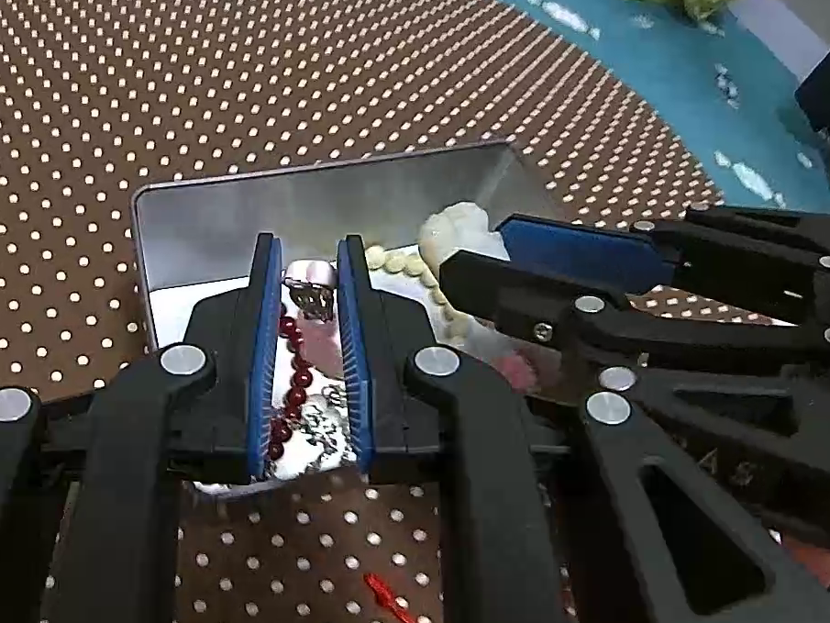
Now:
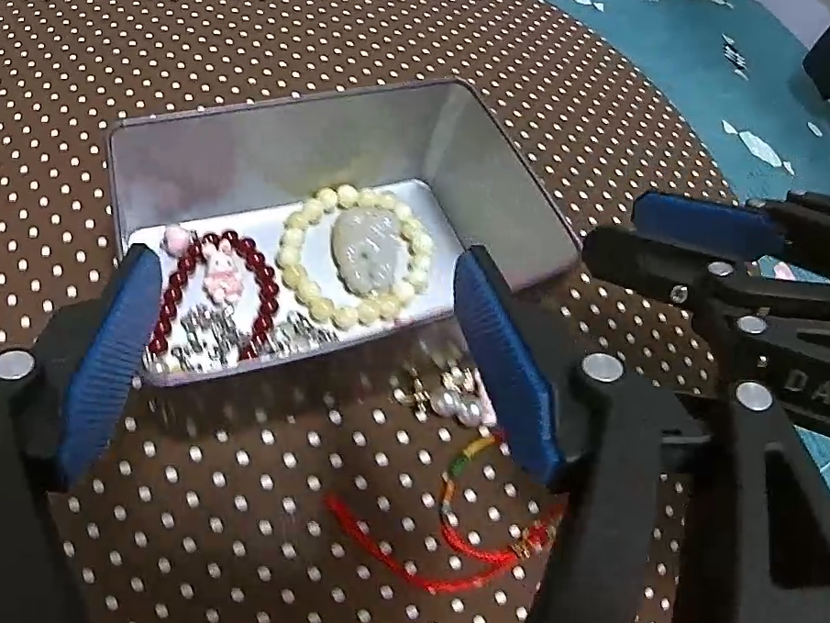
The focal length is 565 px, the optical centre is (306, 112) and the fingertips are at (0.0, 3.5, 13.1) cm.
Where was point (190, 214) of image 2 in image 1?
[219, 273]
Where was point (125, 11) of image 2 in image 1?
[130, 36]
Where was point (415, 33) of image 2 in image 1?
[424, 63]
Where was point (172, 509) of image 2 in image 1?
[204, 595]
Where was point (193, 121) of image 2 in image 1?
[228, 184]
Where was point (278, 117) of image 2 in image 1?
[316, 178]
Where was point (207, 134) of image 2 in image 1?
[240, 194]
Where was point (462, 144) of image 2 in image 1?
[498, 203]
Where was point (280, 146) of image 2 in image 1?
[314, 204]
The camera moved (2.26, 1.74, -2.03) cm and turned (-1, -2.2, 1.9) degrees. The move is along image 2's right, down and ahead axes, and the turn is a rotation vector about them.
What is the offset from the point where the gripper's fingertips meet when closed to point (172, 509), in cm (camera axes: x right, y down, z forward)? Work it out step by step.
In image 1: (204, 595)
Lens distortion: large, but it has little effect on this depth
Without the rotation = (204, 595) rotated by (1, 2.2, -1.9) degrees = (243, 578)
Parallax in x = 243 - 172 = 71 px
Pixels from centre = 243 - 306 = -63 px
Depth = (focal length * move right - pixels from centre * move ahead) / parallax = (565 * 2.26 - (-63) * (-2.03)) / 71 = (1276.9 - 127.89) / 71 = 1149.01 / 71 = 16.2 cm
Right of the camera ≈ -4.8 cm
Down from the camera ≈ 14.3 cm
Offset = (right, down, depth) - fingertips = (-4.8, 14.3, 16.2) - (0.0, 3.5, 13.1) = (-4.8, 10.8, 3.1) cm
Between the fingers? no
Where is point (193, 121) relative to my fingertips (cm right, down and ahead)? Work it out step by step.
In image 1: (228, 184)
Lens distortion: small
Without the rotation = (228, 184) rotated by (1, 2.2, -1.9) degrees = (252, 176)
Parallax in x = 252 - 193 = 59 px
Pixels from centre = 252 - 306 = -54 px
Depth = (focal length * move right - pixels from centre * move ahead) / parallax = (565 * 2.26 - (-54) * (-2.03)) / 59 = (1276.9 - 109.62) / 59 = 1167.28 / 59 = 19.8 cm
Right of the camera = (x - centre x) * depth / focal length = (193 - 306) * 19.8 / 565 = -4.0 cm
Down from the camera = (y - centre y) * depth / focal length = (121 - 112) * 19.8 / 565 = 0.3 cm
Offset = (right, down, depth) - fingertips = (-4.0, 0.3, 19.8) - (0.0, 3.5, 13.1) = (-4.0, -3.2, 6.7) cm
Between the fingers? no
